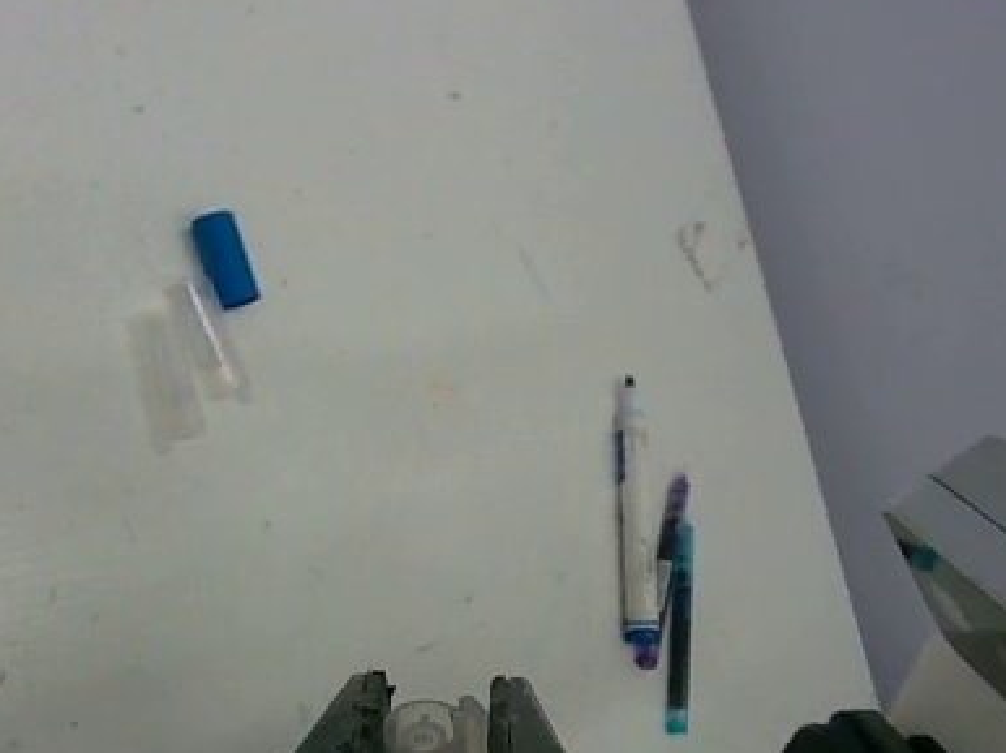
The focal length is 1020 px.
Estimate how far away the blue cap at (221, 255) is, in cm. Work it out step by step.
Physical size ~ 3.1 cm
Edge pixels: (209, 216), (238, 305)
Size in pixels = sqrt((238 - 209)**2 + (305 - 216)**2) = 94 px
Distance = focal length * physical size / size in pixels = 1020 * 3.1 / 94 = 33.6 cm
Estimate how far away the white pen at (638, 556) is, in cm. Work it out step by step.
Physical size ~ 14.8 cm
Edge pixels: (630, 378), (643, 667)
Size in pixels = sqrt((643 - 630)**2 + (667 - 378)**2) = 289 px
Distance = focal length * physical size / size in pixels = 1020 * 14.8 / 289 = 52.2 cm
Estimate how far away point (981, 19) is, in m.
0.630
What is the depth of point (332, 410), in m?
0.380
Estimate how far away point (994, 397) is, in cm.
66.2
